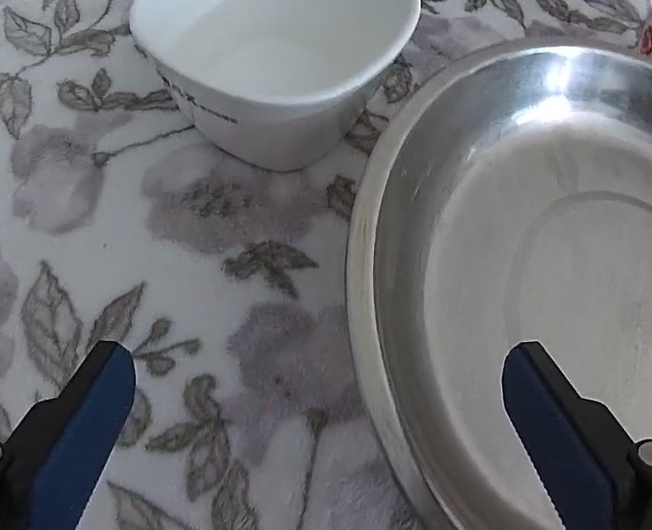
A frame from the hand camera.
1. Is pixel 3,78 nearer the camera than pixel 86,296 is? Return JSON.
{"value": false}
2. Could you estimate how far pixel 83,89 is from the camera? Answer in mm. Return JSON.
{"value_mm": 235}
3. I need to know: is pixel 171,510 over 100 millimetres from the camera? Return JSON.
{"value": true}
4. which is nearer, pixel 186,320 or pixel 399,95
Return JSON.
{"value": "pixel 186,320"}
